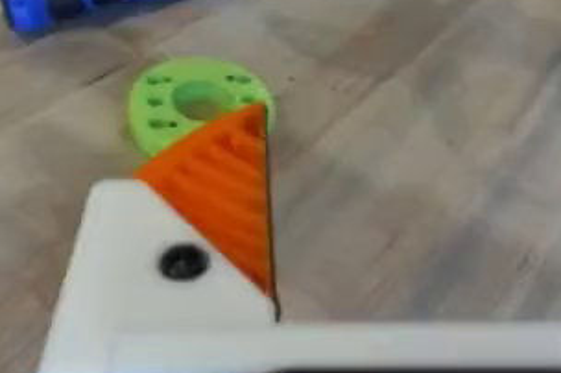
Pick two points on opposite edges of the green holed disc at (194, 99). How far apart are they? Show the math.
Physical span ≈ 8.9 cm
Opposite edges: (128, 115), (263, 83)
Span in the image = sqrt((263 - 128)^2 + (115 - 83)^2) = 139 px
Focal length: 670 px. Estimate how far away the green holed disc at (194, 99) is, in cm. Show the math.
Distance = focal length * physical span / span in the image = 670 * 8.9 / 139 = 42.9 cm
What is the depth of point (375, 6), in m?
0.57
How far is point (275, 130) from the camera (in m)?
0.44
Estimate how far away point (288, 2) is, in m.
0.55
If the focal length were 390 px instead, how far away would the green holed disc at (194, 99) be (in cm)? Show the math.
Distance = focal length * physical span / span in the image = 390 * 8.9 / 139 = 25.0 cm
